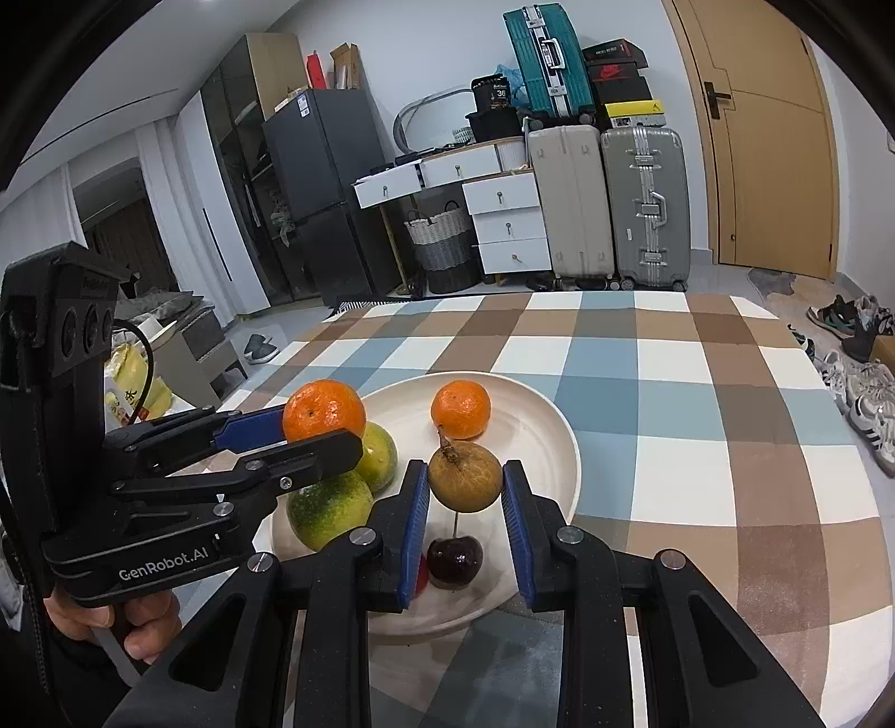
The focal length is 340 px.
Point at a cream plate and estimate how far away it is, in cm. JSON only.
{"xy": [526, 428], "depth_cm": 22.8}
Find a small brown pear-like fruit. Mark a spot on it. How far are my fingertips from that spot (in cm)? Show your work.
Where the fingertips would meet: at (467, 483), depth ≈ 12.9 cm
Small brown pear-like fruit: at (464, 471), depth ≈ 10.9 cm
Forward = object depth - fingertip depth = 10.9 - 12.9 = -2.0 cm
Right of the fingertips ≈ -0.1 cm
Down from the fingertips ≈ -1.0 cm
Total distance = √(forward² + right² + down²) = √((-2.0)² + (-0.1)² + (-1.0)²) = 2.2 cm
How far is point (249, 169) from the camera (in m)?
1.832
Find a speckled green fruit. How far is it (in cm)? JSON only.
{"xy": [330, 507], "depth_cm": 14.9}
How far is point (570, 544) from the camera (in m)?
0.074
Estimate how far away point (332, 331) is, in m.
0.508
